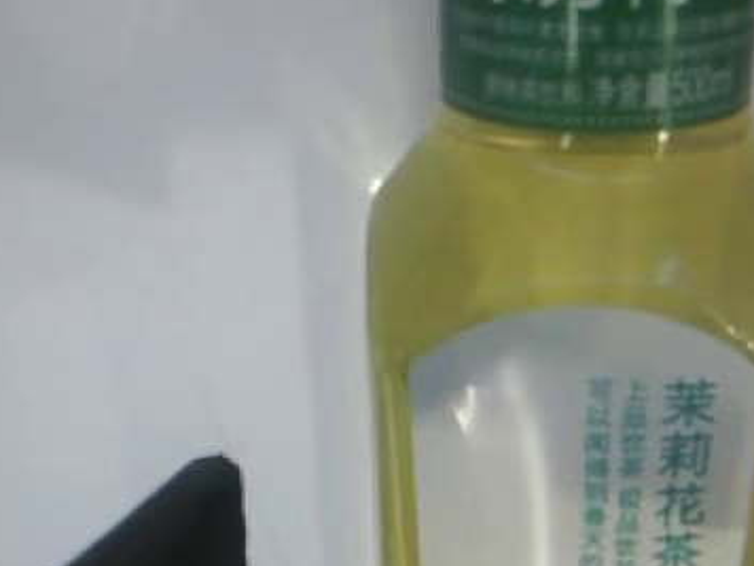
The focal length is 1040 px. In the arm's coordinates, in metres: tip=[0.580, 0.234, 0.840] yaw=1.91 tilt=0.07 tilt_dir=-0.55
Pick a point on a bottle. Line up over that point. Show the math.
Bottle: at (589, 418)
Spot straight below the gripper: (517, 483)
Error right in the picture ≈ 0.009 m
Error up in the picture ≈ 0.010 m
Picture right, in the arm's axes = (cos(yaw), sin(yaw)) = (cos(1.91), sin(1.91)) = (-0.333, 0.943)
Picture up, in the arm's axes = (-sin(yaw), cos(yaw)) = (-0.943, -0.333)
Move = error right × picture right + error up × picture up = 0.009 × (-0.333, 0.943) + 0.010 × (-0.943, -0.333) = (-0.012, 0.005) m
Target = tip + move = (0.580, 0.234) + (-0.012, 0.005) = (0.568, 0.239) m
Length of the move = √((-0.012)² + 0.005²) = 0.013 m
Already lined up (within 0.02 m)? 0.013 < 0.02, so yes
